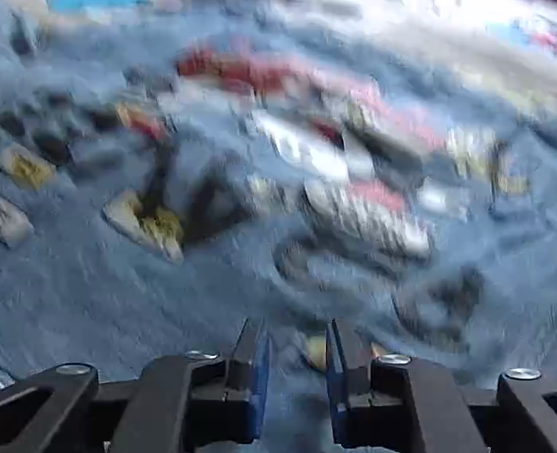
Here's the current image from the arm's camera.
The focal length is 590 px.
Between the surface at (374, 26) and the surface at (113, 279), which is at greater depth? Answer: The surface at (374, 26).
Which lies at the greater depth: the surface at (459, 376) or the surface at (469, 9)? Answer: The surface at (469, 9).
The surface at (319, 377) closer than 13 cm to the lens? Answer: Nope.
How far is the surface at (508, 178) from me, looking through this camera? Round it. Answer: Approximately 31 cm.
